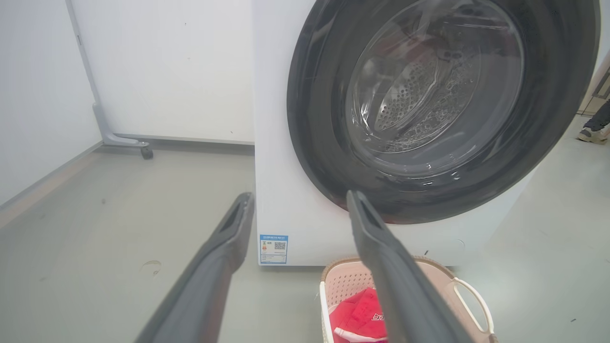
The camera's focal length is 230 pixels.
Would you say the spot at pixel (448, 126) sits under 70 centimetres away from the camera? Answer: yes
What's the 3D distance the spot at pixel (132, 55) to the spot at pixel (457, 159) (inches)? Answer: approximately 46.9 inches
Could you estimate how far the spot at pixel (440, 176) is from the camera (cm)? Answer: approximately 45.2 centimetres
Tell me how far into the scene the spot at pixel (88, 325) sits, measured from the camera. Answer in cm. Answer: approximately 46.7 centimetres
